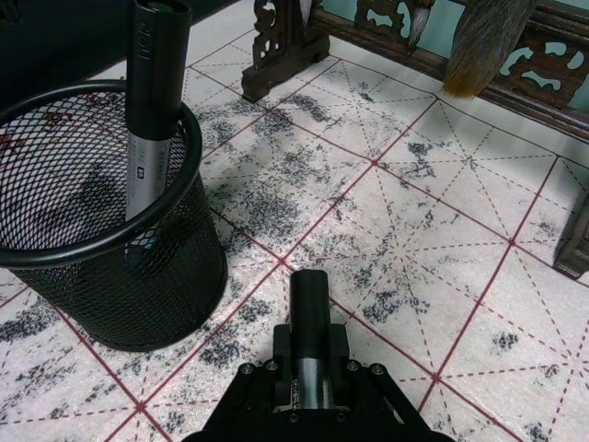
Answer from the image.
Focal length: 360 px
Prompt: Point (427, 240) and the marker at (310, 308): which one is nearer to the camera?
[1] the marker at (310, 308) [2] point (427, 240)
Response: [1]

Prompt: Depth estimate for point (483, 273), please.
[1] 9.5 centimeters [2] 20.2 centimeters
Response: [2]

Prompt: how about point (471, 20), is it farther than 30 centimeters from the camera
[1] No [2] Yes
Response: [1]

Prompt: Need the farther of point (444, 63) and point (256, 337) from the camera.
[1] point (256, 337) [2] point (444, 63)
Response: [2]

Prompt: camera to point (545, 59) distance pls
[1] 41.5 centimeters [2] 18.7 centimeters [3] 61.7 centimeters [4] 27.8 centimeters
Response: [2]

